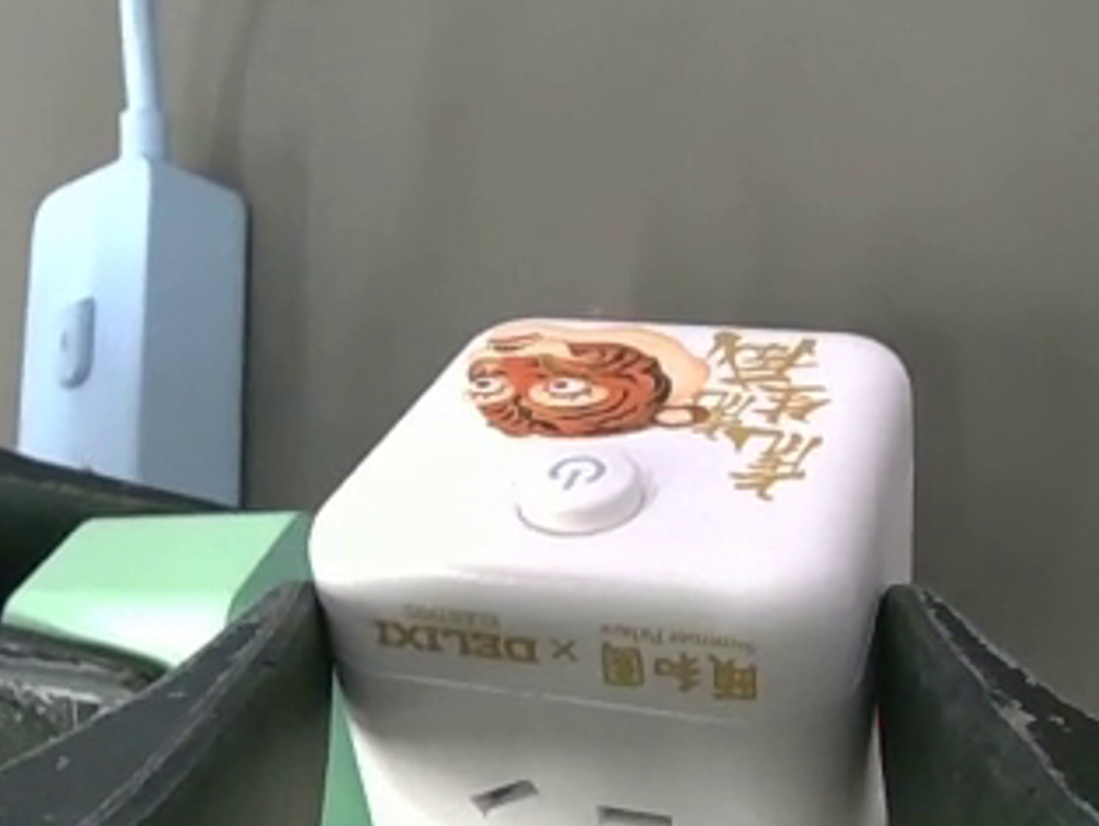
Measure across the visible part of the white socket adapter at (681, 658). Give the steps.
True size ≈ 5.1 cm
Endpoints: (338, 641), (866, 668)
Size in pixels = √((866 - 338)² + (668 - 641)²) = 529 px
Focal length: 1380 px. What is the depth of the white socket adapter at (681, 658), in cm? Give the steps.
Distance = focal length × true size / size in pixels = 1380 × 5.1 / 529 = 13.3 cm
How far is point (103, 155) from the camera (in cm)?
33.7
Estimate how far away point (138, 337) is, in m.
0.267
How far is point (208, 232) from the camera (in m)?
0.284
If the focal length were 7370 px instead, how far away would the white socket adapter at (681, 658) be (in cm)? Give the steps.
Distance = focal length × true size / size in pixels = 7370 × 5.1 / 529 = 71.1 cm
